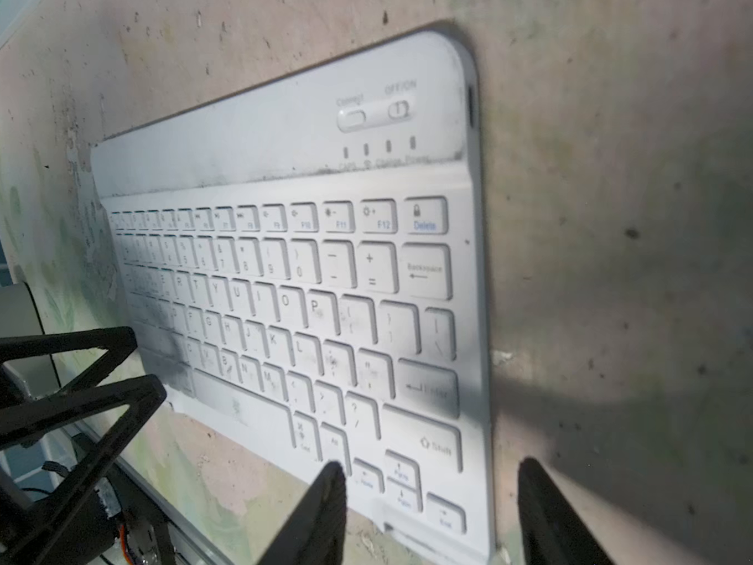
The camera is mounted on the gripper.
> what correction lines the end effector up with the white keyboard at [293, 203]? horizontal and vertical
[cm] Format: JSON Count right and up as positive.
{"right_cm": -4.5, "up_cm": 4.8}
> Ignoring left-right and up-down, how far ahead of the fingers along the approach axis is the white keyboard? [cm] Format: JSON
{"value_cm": 6.0}
